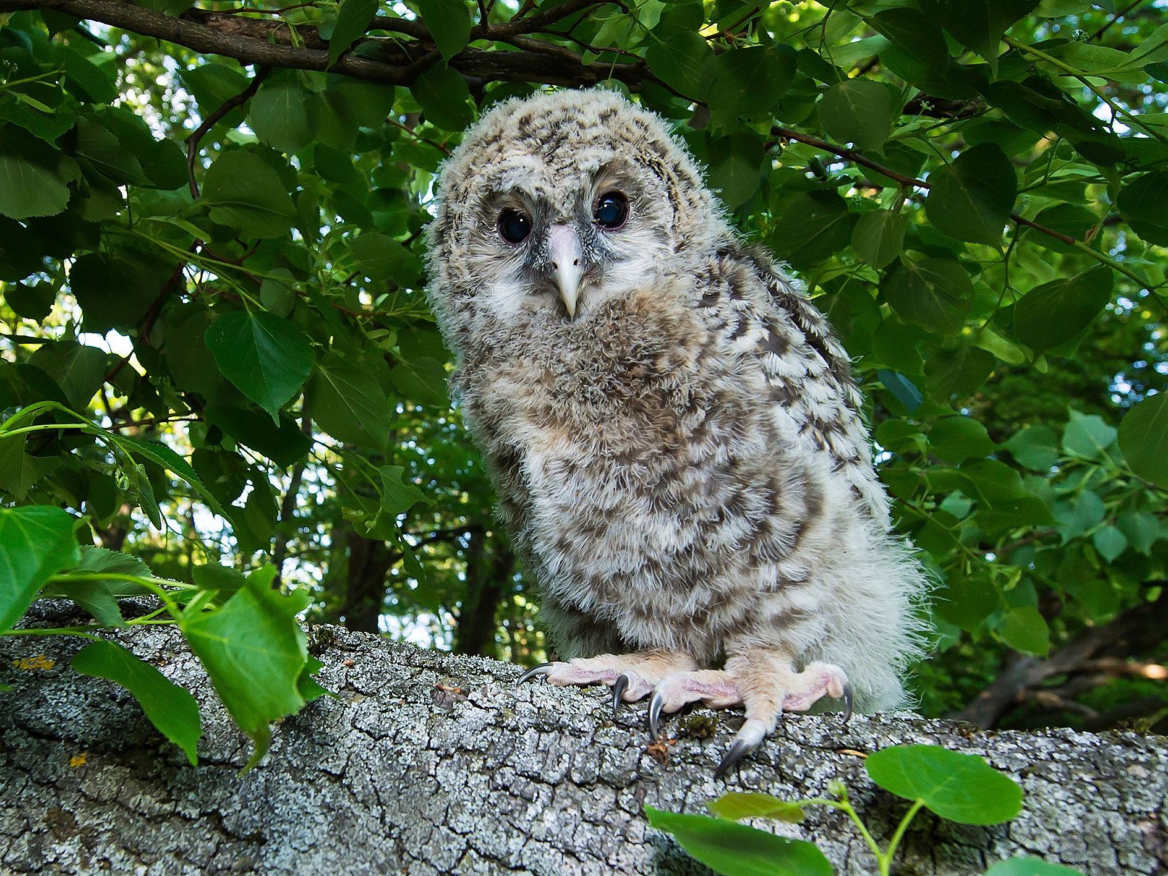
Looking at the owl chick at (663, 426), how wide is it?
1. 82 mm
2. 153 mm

2.

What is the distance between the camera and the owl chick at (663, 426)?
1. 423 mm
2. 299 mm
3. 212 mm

1.

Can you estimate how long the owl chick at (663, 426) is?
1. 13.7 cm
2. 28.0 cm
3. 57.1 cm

2.

